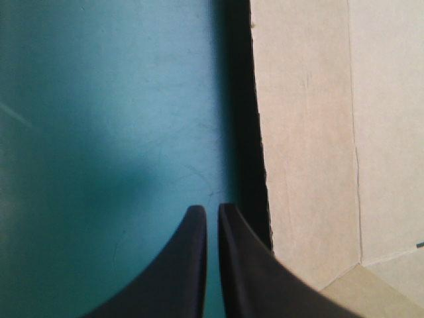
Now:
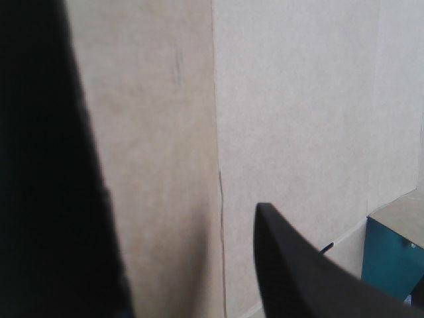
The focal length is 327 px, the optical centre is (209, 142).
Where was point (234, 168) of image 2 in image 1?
[367, 147]
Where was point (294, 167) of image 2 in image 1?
[419, 156]
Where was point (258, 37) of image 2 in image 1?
[383, 62]
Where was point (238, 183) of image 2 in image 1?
[370, 158]
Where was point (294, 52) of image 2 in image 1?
[413, 71]
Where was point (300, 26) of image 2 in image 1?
[417, 54]
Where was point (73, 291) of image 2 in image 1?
on the gripper
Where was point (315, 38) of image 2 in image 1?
out of view
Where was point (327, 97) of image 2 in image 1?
out of view
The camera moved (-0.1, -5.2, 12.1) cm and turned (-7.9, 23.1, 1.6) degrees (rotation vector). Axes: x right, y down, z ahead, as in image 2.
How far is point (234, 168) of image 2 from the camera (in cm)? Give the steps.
In image 1: (367, 147)
Lens distortion: small
Corrected for the turn = (367, 147) rotated by (7.9, -23.1, -1.6) degrees = (224, 101)
Disparity in y = 101 - 168 = -67 px
Pixels from centre = 101 - 142 = -41 px
Depth = (focal length * move down - pixels from centre * move ahead) / disparity = (327 * (-5.2) - (-41) * 12.1) / (-67) = (-1700.4 - (-496.1)) / (-67) = -1204.3 / (-67) = 18.0 cm
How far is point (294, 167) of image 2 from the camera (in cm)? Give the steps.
In image 1: (419, 156)
Lens distortion: small
Corrected for the turn = (419, 156) rotated by (7.9, -23.1, -1.6) degrees = (264, 108)
Disparity in y = 108 - 167 = -59 px
Pixels from centre = 108 - 142 = -34 px
Depth = (focal length * move down - pixels from centre * move ahead) / disparity = (327 * (-5.2) - (-34) * 12.1) / (-59) = (-1700.4 - (-411.4)) / (-59) = -1289 / (-59) = 21.8 cm
